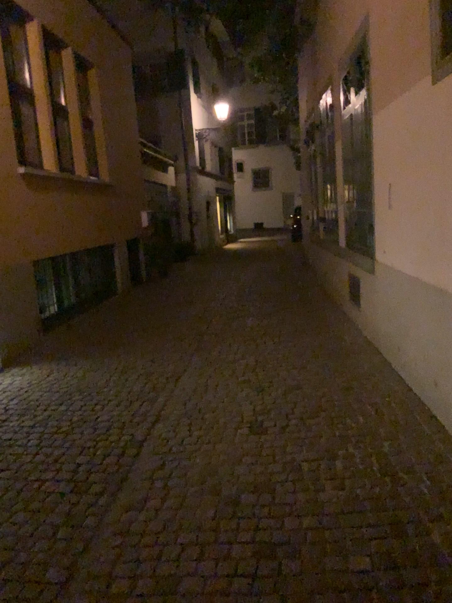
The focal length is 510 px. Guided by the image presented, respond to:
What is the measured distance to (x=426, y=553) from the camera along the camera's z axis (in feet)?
6.95

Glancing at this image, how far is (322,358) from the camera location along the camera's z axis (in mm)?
4816

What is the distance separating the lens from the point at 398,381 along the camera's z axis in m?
4.04

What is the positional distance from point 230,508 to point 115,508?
0.62 metres

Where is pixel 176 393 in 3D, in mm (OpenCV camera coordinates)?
(-408, 830, 4281)

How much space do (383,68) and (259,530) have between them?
3.42m

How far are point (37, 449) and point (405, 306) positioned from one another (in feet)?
9.21

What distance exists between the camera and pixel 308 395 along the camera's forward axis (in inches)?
155

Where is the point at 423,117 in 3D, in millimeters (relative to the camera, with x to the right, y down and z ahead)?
(1233, -1098, 3150)

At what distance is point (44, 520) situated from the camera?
103 inches

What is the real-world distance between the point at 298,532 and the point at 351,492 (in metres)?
0.41

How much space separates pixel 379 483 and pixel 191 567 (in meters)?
1.08

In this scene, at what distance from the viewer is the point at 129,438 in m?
3.49

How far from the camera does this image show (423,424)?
326 centimetres

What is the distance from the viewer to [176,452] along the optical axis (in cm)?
324

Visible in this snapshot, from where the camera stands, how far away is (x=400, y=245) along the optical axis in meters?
3.73

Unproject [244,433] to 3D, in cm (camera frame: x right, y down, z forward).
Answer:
(13, 93, 342)

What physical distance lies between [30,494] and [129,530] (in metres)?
0.73
